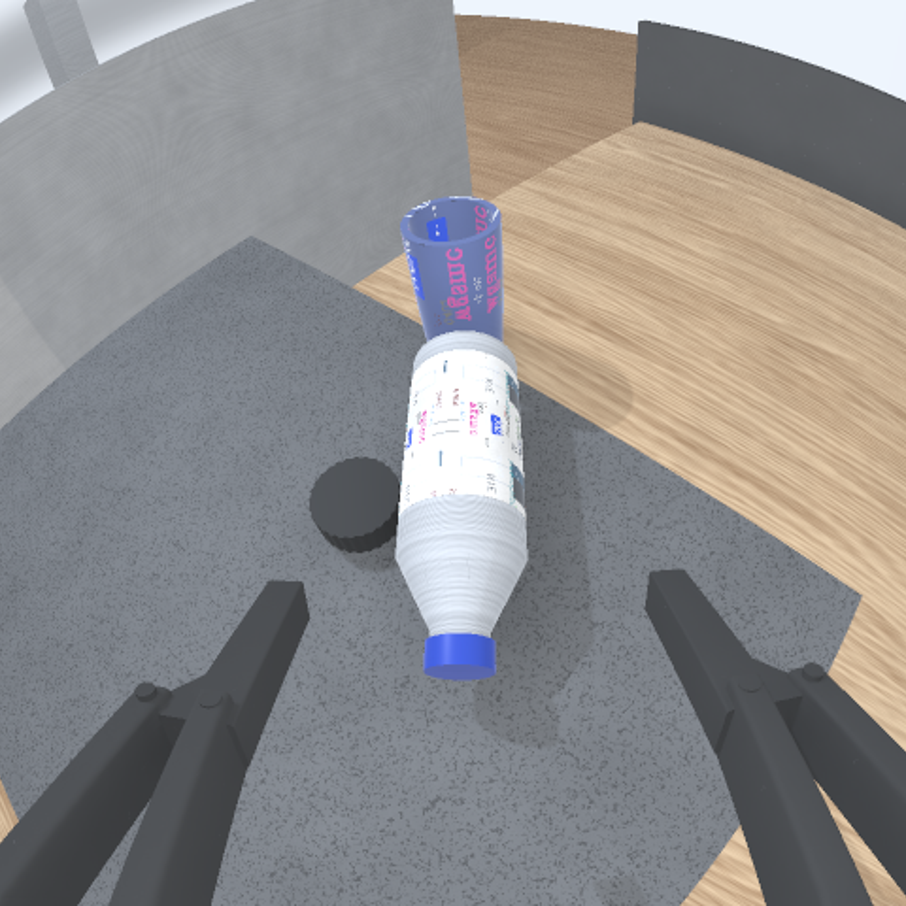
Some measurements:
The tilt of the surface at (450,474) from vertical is 85°.
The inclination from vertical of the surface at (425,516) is 64°.
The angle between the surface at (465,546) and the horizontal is 28°.
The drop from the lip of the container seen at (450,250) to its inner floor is 9.0 cm.
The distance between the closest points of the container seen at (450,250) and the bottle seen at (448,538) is 3.0 cm.
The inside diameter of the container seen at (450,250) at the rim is 4.9 cm.
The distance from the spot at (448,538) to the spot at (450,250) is 15.6 cm.
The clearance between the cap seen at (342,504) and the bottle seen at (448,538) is 0.6 cm.
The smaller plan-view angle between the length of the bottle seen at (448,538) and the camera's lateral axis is 88°.
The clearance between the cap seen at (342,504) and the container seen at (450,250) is 9.2 cm.
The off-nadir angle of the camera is 37°.
